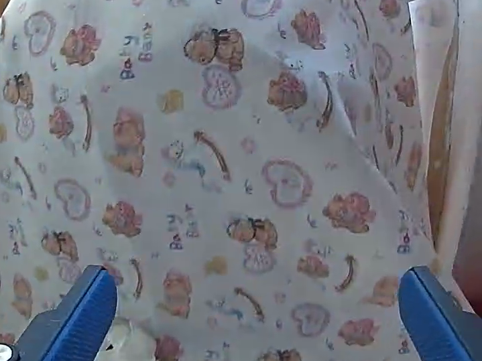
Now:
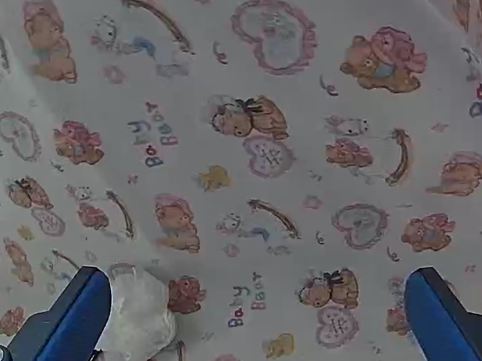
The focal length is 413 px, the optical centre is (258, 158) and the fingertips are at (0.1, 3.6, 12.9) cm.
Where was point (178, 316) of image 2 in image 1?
out of view
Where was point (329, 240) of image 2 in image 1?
[285, 326]
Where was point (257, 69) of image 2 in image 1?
[269, 201]
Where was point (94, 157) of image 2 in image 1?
[132, 232]
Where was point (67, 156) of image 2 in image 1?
[109, 226]
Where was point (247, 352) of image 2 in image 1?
out of view
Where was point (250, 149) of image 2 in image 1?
[247, 251]
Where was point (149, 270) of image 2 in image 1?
[142, 326]
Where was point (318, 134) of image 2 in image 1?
[297, 251]
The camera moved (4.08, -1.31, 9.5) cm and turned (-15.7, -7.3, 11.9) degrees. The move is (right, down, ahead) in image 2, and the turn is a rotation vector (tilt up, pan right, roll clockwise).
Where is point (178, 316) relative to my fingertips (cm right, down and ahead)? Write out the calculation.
Same point in image 1: out of view, so can't triangulate
Depth by eye: about 25.6 cm
Right of the camera: about -5.3 cm
Down from the camera: about 10.5 cm
From the fingertips = (right, down, depth) - fingertips = (-5.3, 10.5, 25.6) - (0.1, 3.6, 12.9) = (-5.4, 6.9, 12.7) cm
Between the fingers? no
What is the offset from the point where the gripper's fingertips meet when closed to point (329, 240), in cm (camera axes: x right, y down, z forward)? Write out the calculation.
Same point in image 1: (285, 326)
Lens distortion: too large to triangulate
Depth by eye: about 24.6 cm
Right of the camera = (x - centre x) * depth / focal length = (329 - 258) * 24.6 / 413 = 4.2 cm
Down from the camera = (y - centre y) * depth / focal length = (240 - 158) * 24.6 / 413 = 4.9 cm
From the fingertips = (right, down, depth) - fingertips = (4.2, 4.9, 24.6) - (0.1, 3.6, 12.9) = (4.1, 1.3, 11.7) cm
Between the fingers? no
